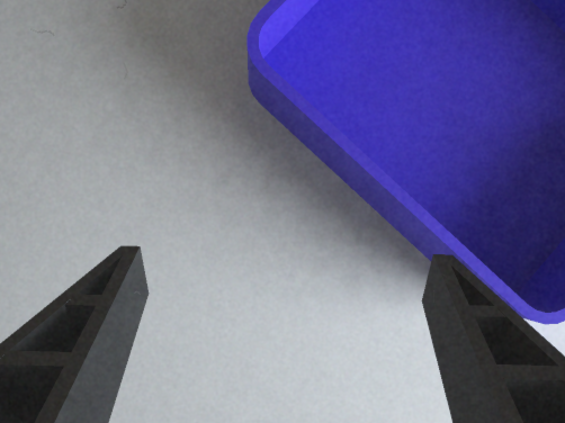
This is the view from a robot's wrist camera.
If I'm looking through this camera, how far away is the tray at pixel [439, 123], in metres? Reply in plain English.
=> From where the picture was taken, the tray at pixel [439, 123] is about 0.212 meters away.
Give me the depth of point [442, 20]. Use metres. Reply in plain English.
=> The distance from the camera to point [442, 20] is 0.215 meters.
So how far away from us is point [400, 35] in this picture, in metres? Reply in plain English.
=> The distance between the lens and point [400, 35] is 0.214 meters.
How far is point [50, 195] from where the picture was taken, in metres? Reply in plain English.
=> The camera sees point [50, 195] at a depth of 0.204 meters.
